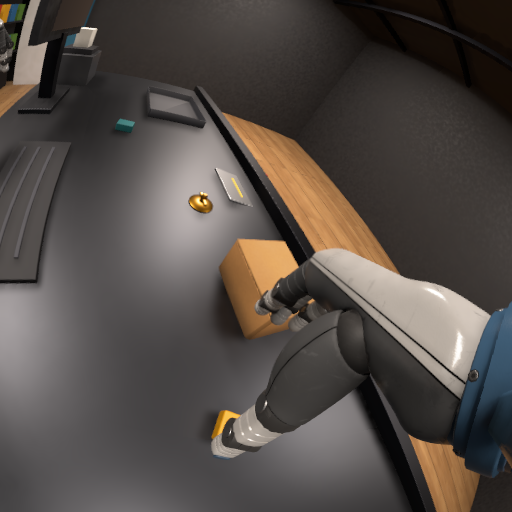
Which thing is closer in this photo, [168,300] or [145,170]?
[168,300]

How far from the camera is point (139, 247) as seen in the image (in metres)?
0.422

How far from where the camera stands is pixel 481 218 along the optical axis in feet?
8.045

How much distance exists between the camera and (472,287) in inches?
102.05

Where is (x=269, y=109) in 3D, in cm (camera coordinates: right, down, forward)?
(30.1, -326.5, 458.2)

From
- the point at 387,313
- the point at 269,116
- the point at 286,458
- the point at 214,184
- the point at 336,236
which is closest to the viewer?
the point at 387,313

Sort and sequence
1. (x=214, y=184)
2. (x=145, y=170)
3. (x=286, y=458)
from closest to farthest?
1. (x=286, y=458)
2. (x=145, y=170)
3. (x=214, y=184)

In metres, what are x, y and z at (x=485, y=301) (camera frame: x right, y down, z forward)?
(3.554, 0.705, 2.390)

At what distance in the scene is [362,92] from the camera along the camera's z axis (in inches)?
154.30

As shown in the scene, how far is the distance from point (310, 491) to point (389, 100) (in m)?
5.411

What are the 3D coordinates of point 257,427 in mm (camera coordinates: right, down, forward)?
(1, 102, 115)

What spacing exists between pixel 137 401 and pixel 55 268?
255 mm

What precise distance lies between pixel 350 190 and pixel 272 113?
2464 millimetres

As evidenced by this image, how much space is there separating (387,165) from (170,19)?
4637 mm

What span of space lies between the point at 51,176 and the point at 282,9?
4952 millimetres

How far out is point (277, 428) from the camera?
0.107 metres

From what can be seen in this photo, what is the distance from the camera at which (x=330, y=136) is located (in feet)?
15.491

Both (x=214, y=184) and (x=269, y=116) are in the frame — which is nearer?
(x=214, y=184)

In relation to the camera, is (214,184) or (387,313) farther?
(214,184)

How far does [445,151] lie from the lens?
2.815 m

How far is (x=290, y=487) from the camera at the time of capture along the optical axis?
26.0cm

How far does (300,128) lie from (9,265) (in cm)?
621.7

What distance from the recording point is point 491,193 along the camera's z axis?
89.19 inches
